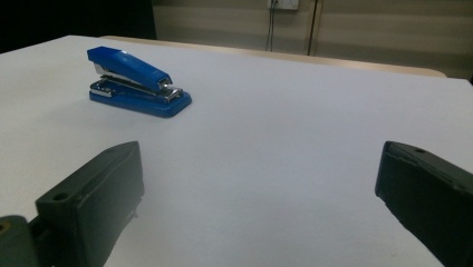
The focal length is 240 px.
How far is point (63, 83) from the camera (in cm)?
35.4
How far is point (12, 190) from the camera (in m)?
0.186
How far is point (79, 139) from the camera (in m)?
0.239
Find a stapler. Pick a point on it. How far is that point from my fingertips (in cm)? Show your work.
Where the fingertips would meet: pixel (255, 147), depth ≈ 11.2 cm
Stapler: pixel (133, 87), depth ≈ 28.3 cm
Ahead = object depth − fingertip depth = 28.3 − 11.2 = 17.1 cm
Right of the fingertips ≈ -12.9 cm
Down from the fingertips ≈ -6.0 cm
Distance = √(ahead² + right² + down²) = √(17.1² + (-12.9)² + (-6.0)²) = 22.2 cm
